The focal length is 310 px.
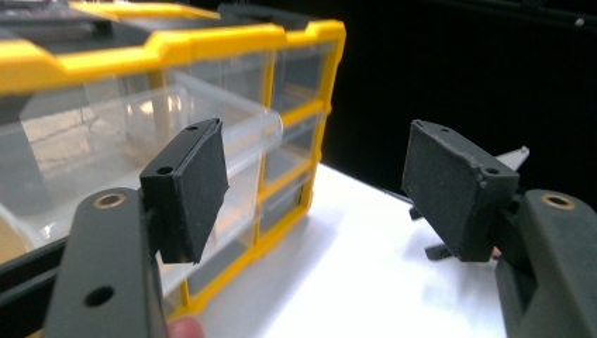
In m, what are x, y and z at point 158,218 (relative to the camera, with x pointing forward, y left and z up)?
(0.082, 0.037, -0.013)

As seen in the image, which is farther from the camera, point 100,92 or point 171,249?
point 100,92

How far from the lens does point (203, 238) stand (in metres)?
0.096

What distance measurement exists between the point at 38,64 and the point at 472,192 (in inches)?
7.35

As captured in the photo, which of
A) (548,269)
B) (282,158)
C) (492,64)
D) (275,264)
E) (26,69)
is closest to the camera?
(548,269)

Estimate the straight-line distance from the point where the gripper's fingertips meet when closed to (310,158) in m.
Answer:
0.364

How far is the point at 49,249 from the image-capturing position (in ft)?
0.229

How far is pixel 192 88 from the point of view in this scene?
19.6cm

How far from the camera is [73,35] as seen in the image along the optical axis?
20.1 centimetres

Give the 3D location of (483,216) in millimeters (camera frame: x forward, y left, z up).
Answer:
(82, -50, -13)

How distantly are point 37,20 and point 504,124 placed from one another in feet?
3.388

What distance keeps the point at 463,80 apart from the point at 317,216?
67.2 centimetres

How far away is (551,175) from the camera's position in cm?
86.0

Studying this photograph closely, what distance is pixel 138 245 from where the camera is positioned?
0.061m

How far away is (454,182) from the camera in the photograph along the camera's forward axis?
0.090 metres

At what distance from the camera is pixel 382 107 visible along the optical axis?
1.054 m

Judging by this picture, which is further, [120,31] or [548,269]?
[120,31]

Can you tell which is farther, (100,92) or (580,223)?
(100,92)

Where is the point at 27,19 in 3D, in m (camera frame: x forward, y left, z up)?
(0.185, 0.164, 0.091)

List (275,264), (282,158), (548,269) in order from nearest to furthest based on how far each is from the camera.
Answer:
(548,269), (282,158), (275,264)

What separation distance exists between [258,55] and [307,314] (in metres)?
0.312

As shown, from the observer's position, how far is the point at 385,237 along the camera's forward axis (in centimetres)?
53.0

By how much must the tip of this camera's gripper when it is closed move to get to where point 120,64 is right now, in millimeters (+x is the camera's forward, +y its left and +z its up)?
(65, 106, 55)

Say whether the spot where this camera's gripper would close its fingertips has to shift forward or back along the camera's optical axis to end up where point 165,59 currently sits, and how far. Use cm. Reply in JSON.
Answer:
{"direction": "forward", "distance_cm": 8.6}

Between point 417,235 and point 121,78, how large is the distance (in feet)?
1.681

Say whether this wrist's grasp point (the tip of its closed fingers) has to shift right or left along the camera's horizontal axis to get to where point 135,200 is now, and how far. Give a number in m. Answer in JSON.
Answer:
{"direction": "left", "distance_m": 0.044}

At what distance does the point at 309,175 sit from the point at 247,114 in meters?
0.310
